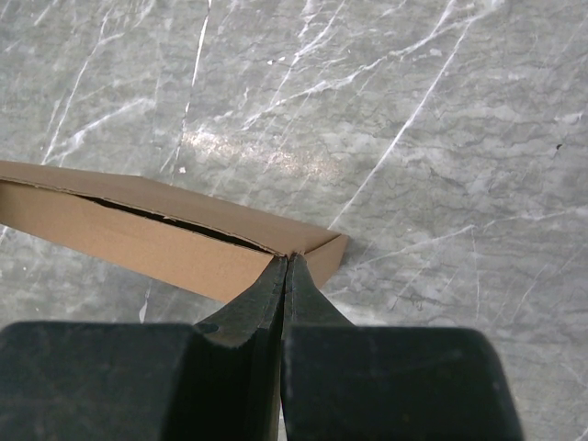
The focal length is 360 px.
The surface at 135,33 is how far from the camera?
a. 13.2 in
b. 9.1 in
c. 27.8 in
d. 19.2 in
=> a
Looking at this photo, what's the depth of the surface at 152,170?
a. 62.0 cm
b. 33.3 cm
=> b
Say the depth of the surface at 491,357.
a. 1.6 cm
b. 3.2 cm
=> b
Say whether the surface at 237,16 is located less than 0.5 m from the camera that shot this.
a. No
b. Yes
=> b
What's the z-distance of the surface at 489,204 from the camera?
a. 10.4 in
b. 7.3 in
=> a
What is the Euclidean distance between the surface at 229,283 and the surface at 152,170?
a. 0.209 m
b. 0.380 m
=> a
